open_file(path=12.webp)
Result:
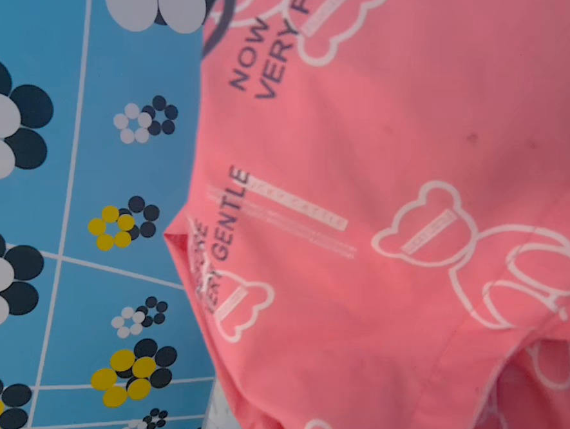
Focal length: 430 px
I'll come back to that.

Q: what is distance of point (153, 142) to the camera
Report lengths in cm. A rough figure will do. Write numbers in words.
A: Forty-seven centimetres
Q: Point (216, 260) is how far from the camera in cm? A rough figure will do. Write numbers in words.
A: Seventeen centimetres
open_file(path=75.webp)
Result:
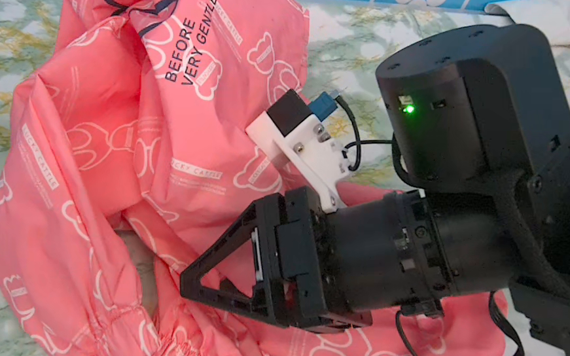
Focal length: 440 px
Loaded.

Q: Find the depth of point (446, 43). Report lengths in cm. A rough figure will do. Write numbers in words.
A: Twenty-one centimetres
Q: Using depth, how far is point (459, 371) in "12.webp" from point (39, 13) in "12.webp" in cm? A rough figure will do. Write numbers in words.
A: Forty-three centimetres
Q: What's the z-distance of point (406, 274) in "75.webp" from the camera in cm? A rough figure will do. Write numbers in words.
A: Twenty-four centimetres
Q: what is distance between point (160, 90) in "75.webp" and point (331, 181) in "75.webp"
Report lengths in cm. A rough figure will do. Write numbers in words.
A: Twelve centimetres
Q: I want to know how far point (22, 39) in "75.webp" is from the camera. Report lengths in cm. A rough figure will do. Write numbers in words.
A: Forty-two centimetres
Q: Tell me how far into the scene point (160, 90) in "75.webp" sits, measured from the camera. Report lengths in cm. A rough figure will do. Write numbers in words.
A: Twenty-four centimetres
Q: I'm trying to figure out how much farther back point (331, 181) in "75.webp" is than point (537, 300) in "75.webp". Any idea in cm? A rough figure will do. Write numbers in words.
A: Seven centimetres
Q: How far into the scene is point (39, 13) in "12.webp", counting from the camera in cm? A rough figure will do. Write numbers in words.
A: Forty centimetres
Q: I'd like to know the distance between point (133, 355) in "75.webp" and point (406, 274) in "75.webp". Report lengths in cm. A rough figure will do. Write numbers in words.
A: Seventeen centimetres
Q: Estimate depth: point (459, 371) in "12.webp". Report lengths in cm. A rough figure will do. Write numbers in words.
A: Sixteen centimetres
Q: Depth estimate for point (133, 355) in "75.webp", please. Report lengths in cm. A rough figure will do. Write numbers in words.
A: Twenty-seven centimetres
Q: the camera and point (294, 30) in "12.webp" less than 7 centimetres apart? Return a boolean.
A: False
